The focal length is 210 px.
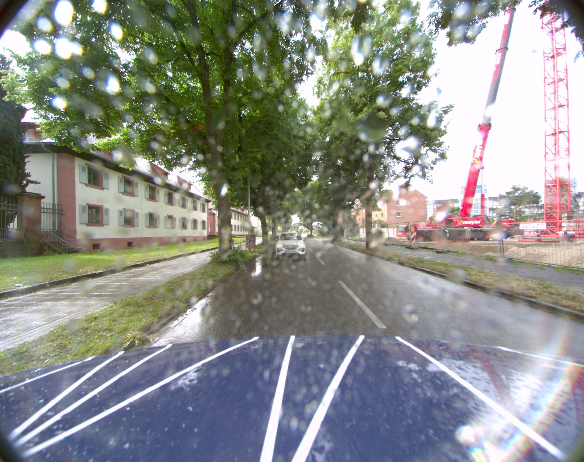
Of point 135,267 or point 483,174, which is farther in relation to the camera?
point 483,174

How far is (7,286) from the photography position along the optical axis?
17.2ft

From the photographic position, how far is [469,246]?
24.6 m

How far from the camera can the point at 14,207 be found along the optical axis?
37.4 ft

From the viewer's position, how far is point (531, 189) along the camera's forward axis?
2602 inches

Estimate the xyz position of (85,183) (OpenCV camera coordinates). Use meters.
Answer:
(-15.19, -3.62, 15.03)

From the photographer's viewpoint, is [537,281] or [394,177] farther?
[394,177]

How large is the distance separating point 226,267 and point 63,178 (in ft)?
48.1

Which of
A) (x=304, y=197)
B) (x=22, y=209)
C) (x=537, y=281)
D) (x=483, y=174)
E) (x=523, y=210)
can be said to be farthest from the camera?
(x=523, y=210)

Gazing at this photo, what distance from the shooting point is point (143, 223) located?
68.3 feet

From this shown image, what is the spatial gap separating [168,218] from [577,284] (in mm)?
30144

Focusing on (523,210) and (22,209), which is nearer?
(22,209)

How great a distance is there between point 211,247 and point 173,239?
11.6 meters

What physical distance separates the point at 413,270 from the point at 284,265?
17.9 feet

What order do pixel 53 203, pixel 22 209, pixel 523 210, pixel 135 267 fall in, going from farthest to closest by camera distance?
pixel 523 210, pixel 53 203, pixel 22 209, pixel 135 267

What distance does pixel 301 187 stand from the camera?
104 ft

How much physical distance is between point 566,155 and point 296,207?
1984 inches

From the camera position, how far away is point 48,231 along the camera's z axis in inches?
541

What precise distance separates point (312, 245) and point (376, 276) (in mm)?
14516

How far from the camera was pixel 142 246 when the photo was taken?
2048cm

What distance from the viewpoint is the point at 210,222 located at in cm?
3896

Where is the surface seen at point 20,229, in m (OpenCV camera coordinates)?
(-18.40, -0.26, 13.85)

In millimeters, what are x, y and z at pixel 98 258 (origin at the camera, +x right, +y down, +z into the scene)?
(-9973, 1303, 10485)
